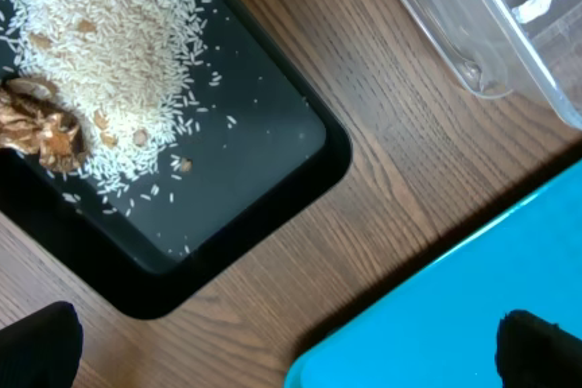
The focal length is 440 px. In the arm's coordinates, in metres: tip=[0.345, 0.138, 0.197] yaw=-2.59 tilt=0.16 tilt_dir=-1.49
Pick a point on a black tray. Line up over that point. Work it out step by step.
Black tray: at (270, 163)
Spot straight below the gripper: (269, 128)
Error right in the image ≈ 0.001 m
Error up in the image ≈ -0.024 m
Image right, in the arm's axes = (cos(yaw), sin(yaw)) = (cos(-2.59), sin(-2.59)) = (-0.852, -0.524)
Image up, in the arm's axes = (-sin(yaw), cos(yaw)) = (0.524, -0.852)
Move = error right * image right + error up * image up = 0.001 * (-0.852, -0.524) + (-0.024) * (0.524, -0.852) = (-0.013, 0.020) m
Target = tip + move = (0.345, 0.138) + (-0.013, 0.020) = (0.332, 0.158) m
Length of the move = sqrt((-0.013)^2 + 0.020^2) = 0.024 m
Lined up to begin with (within 0.02 m)? 0.024 >= 0.02, so no
